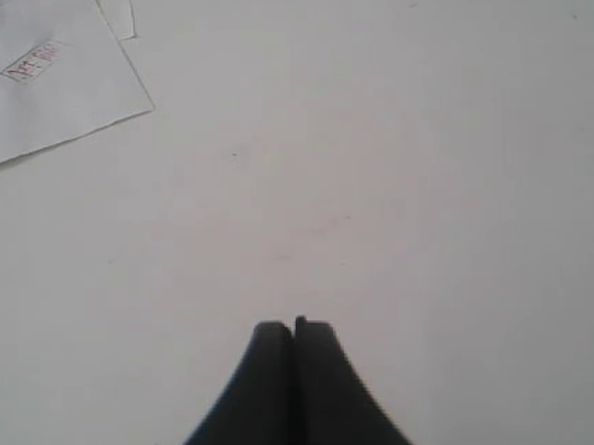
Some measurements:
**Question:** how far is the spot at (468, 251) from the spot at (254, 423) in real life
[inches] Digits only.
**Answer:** 9.6

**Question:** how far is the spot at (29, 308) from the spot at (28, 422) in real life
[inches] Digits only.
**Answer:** 2.2

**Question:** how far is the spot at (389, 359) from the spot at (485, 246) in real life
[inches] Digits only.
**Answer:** 3.0

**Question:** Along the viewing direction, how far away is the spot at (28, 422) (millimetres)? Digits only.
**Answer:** 267

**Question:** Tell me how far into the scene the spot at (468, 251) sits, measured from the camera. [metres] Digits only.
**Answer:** 0.313

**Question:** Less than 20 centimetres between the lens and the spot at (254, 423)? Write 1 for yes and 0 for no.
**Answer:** 1

